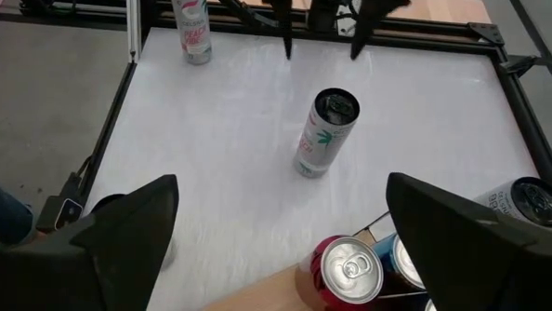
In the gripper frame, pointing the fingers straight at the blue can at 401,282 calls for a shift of 4.5 in to the right and 5.7 in down.
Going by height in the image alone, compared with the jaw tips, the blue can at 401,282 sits lower.
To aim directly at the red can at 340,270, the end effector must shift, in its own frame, down.
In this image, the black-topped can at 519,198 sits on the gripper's right.
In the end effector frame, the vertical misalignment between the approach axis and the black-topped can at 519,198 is 4.3 in down.
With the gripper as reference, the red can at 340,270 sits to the right.
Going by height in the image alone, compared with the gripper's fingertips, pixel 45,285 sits lower.
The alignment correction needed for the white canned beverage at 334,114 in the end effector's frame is 3.3 in to the right and 1.5 in down.
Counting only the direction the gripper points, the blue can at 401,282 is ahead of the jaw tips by 4.0 in.
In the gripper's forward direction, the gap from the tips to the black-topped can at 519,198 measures 6.9 in.
